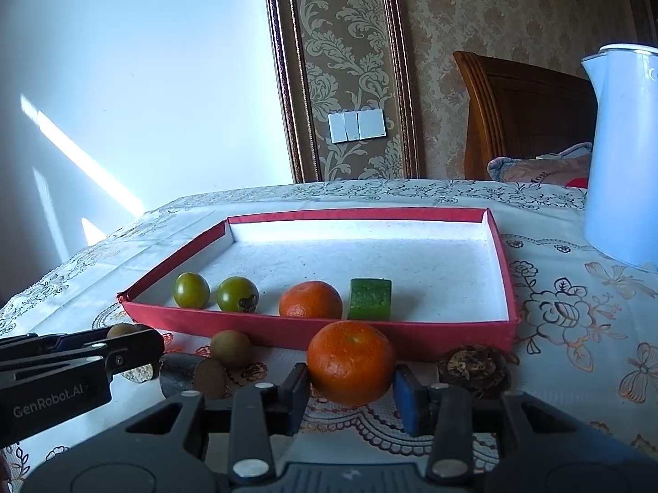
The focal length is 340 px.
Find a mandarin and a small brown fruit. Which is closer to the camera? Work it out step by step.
Mandarin: at (350, 369), depth ≈ 13.2 cm
Small brown fruit: at (231, 348), depth ≈ 20.8 cm
Depths: 13.2 < 20.8
Closer: mandarin
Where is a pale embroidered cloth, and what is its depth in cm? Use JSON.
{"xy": [634, 319], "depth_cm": 19.3}
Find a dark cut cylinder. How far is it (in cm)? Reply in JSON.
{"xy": [188, 376], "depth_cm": 17.5}
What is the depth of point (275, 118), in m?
0.881
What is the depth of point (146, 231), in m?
0.580
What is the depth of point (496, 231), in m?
0.272
